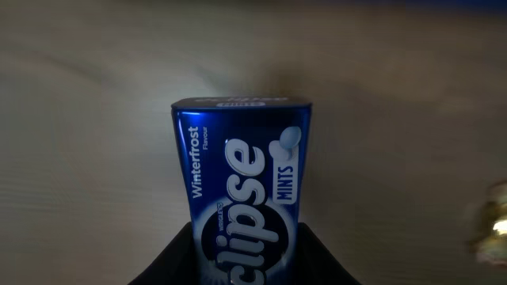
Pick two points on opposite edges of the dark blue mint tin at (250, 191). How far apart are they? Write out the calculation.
Real size ≈ 3.2 cm
Opposite edges: (187, 191), (299, 191)
Size in the image = 299 - 187 = 112 px
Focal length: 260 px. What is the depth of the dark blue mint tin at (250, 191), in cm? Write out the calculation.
Depth = focal length · real size / size in the image = 260 · 3.2 / 112 = 7.4 cm
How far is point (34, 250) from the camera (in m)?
0.203
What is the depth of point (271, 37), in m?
0.182
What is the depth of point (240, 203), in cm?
7.1
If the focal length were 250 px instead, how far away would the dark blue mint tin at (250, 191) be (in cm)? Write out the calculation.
Depth = focal length · real size / size in the image = 250 · 3.2 / 112 = 7.1 cm
